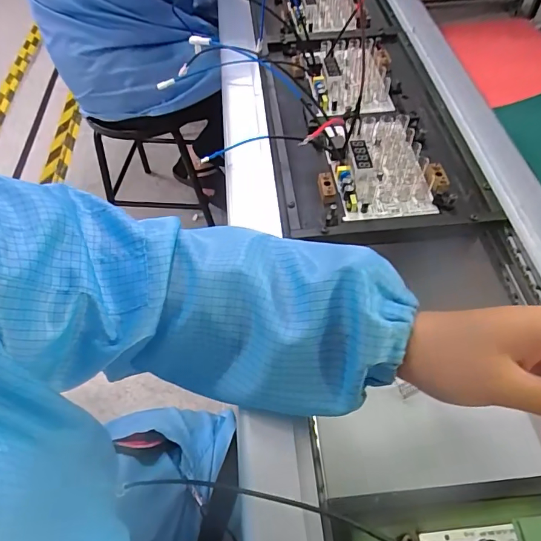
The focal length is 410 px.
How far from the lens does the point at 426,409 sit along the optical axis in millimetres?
421

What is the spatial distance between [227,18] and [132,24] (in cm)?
19.3

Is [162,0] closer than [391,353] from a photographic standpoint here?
No

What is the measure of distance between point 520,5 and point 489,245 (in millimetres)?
669

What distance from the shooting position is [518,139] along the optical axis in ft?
1.60

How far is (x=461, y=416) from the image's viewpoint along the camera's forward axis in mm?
410

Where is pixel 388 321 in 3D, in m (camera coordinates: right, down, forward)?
(0.066, 0.028, 0.231)

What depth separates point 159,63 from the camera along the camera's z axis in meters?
0.90

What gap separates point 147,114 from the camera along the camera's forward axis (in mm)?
936

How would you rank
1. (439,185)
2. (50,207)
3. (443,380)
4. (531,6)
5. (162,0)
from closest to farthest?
(443,380), (50,207), (439,185), (531,6), (162,0)

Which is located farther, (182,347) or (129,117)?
(129,117)

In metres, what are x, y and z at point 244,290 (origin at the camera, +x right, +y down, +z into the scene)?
(-0.017, 0.012, 0.261)

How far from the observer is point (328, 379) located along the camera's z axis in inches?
9.98

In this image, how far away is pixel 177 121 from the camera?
97.7 centimetres

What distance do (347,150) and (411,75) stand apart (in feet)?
0.57

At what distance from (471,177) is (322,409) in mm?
293

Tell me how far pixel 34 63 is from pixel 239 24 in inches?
60.11

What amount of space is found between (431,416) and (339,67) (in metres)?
0.42

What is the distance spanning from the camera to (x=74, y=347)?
270 mm

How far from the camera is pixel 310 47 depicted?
56.0 cm

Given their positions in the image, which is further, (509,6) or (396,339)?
(509,6)

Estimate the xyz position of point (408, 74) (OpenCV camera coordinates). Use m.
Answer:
(0.173, -0.245, 0.518)

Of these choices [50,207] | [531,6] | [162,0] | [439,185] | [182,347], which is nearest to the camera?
[50,207]
